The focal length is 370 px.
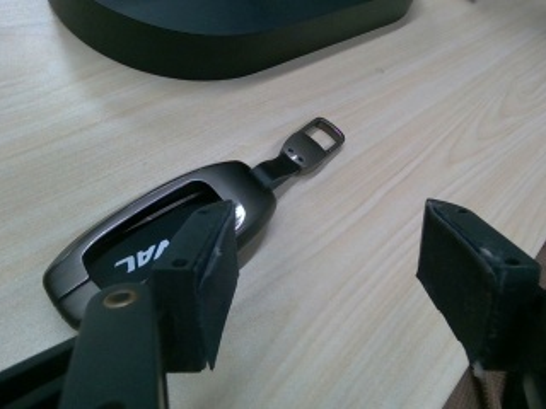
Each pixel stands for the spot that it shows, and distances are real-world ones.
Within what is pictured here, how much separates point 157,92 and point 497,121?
0.756 ft

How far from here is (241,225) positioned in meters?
0.147

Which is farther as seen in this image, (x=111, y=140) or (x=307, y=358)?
(x=111, y=140)

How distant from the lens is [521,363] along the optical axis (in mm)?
70

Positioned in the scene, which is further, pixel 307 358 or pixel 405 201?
pixel 405 201

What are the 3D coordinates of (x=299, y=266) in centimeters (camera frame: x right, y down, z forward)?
(1.2, 2.7, 16.3)

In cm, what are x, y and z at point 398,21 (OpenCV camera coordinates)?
(10.3, -15.0, 29.6)

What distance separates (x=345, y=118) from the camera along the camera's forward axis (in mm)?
219

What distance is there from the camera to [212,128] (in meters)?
0.191

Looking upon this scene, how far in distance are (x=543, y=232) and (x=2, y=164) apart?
0.909 feet

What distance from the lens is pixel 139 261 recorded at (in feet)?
0.446

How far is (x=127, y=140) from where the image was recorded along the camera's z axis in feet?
0.574

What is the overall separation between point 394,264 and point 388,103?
11.5cm

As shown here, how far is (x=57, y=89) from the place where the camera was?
180 millimetres

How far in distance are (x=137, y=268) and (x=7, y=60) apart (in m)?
0.129

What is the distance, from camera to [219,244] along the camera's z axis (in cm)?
8.4

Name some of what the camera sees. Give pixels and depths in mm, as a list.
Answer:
- key fob (214, 183): 153 mm

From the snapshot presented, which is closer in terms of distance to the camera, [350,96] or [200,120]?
[200,120]
